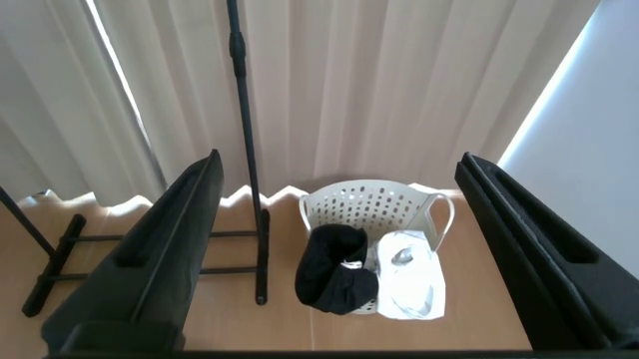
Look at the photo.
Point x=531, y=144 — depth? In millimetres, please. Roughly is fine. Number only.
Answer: 1226
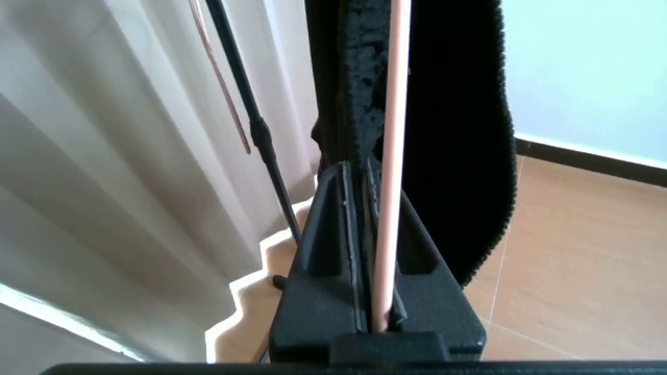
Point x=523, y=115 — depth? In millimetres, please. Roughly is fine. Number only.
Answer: 1464
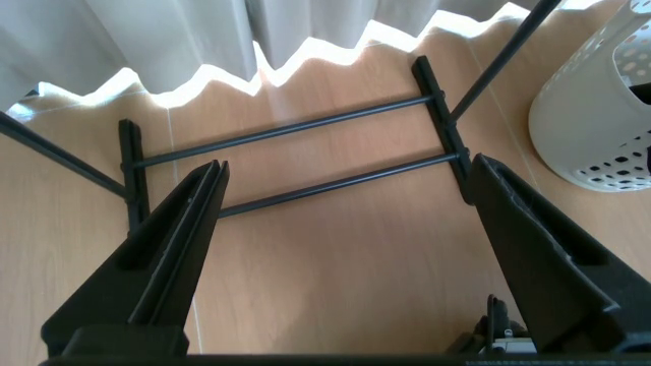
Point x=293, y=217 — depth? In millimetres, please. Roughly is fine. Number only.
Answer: 743
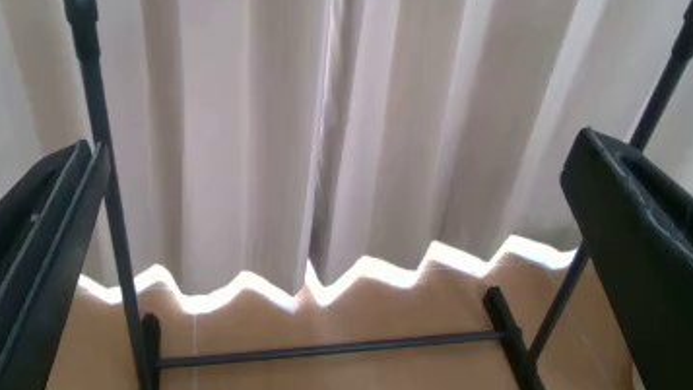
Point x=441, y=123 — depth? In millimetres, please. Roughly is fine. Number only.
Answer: 1170
